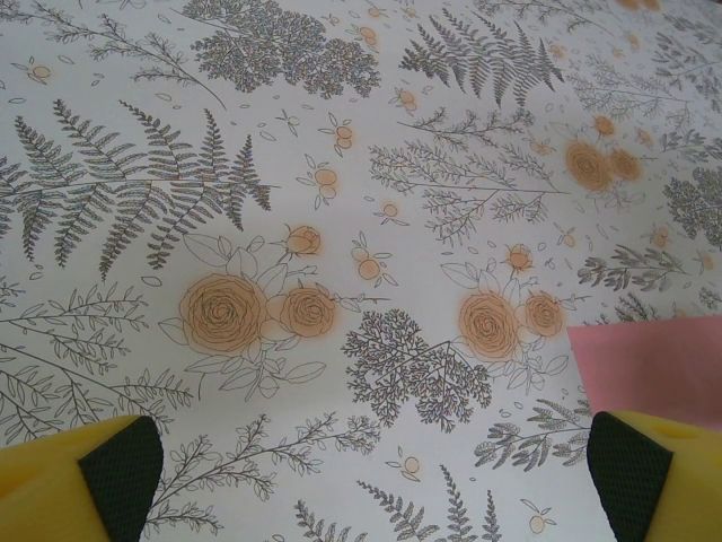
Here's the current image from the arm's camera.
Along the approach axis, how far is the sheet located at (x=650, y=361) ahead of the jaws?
16.2 cm
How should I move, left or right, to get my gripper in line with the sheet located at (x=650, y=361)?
right
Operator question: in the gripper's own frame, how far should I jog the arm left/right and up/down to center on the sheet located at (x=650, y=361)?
18.5 cm to the right and 10.6 cm down
